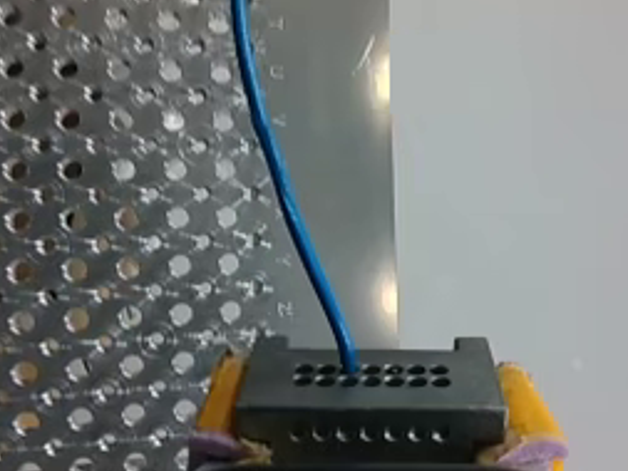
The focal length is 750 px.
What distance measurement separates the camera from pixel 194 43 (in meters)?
0.314

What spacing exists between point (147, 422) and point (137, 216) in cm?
8.4

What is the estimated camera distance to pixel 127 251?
0.307m

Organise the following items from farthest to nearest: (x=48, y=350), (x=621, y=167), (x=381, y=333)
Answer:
(x=621, y=167), (x=381, y=333), (x=48, y=350)

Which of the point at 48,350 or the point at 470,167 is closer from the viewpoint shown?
the point at 48,350

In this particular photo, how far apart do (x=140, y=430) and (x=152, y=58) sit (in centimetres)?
15.0

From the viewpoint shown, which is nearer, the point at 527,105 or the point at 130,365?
the point at 130,365

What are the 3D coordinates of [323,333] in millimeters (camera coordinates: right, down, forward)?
(4, 42, 319)

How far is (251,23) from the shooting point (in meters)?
0.317

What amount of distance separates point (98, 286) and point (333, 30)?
0.473 ft

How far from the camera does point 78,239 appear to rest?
30.3cm

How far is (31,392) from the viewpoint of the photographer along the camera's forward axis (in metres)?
0.299

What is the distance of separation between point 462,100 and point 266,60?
88mm

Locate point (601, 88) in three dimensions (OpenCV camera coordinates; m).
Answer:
(0.134, -0.069, 0.346)

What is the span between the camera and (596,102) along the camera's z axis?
0.345 metres

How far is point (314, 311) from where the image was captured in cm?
31.8

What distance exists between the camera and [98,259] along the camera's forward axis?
11.98 inches

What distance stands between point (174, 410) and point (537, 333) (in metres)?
0.168

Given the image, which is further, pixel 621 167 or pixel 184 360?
pixel 621 167

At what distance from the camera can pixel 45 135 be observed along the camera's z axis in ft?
0.994

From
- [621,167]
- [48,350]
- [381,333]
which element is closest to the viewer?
[48,350]

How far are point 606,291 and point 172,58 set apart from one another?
222 millimetres

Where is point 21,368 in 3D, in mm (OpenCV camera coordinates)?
(-114, 52, 299)
